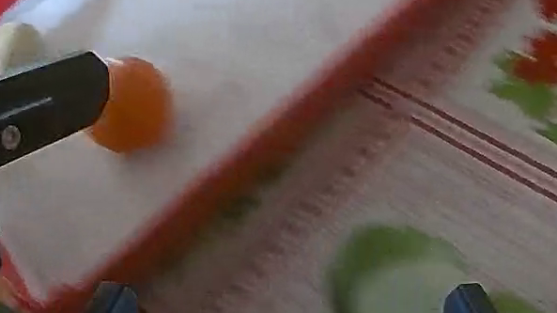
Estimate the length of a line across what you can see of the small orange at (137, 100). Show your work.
Actual size ≈ 3.5 cm
Opposite edges: (123, 152), (148, 62)
Size in pixels = √((148 - 123)² + (152 - 62)²) = 93 px
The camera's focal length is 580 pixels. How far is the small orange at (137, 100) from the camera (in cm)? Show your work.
Depth = focal length · actual size / size in pixels = 580 · 3.5 / 93 = 21.8 cm
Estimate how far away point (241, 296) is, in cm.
18.4
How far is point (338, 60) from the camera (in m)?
0.19
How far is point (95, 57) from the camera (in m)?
0.13
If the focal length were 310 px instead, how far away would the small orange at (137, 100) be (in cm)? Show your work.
Depth = focal length · actual size / size in pixels = 310 · 3.5 / 93 = 11.7 cm
